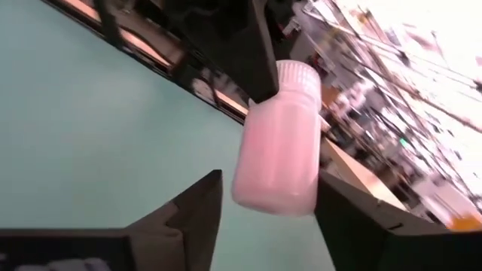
With the gripper opened to 13 millimeters, will the white bottle seen at (275,184) fit between the fingers? Write 1 for yes and 0 for no. -> 0
